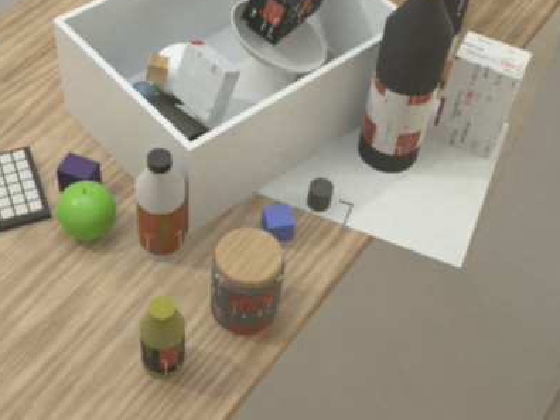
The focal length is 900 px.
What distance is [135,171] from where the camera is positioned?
1.241 metres

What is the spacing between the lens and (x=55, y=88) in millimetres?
1355

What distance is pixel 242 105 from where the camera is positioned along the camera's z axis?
53.53 inches

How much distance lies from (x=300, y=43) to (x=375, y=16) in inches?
4.52

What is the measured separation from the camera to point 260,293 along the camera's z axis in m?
1.045

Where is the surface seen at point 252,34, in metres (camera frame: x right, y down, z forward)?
(-0.040, -0.254, 1.294)

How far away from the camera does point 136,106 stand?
112.8cm

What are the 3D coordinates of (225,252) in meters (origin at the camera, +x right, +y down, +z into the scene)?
(-0.064, 0.049, 1.051)

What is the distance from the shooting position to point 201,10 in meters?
1.391

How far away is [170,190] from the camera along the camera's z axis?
1079 mm

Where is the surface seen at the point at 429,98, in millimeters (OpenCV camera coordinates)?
(197, -148, 1198)

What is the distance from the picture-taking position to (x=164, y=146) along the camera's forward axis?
44.15 inches

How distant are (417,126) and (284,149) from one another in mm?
183

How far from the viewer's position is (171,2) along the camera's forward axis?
1329mm
